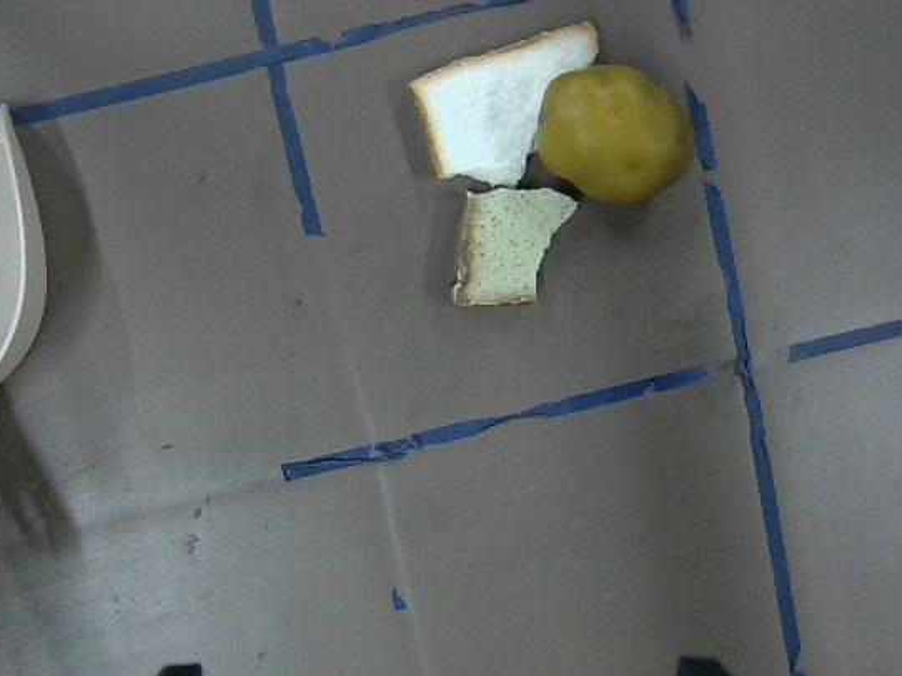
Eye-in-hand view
> Give your best guess for how wide the yellow lemon-like fruit is. Measure in centimeters.
8.6 cm
> Estimate the distance from the camera to the yellow lemon-like fruit. Measure in centimeters.
40.5 cm
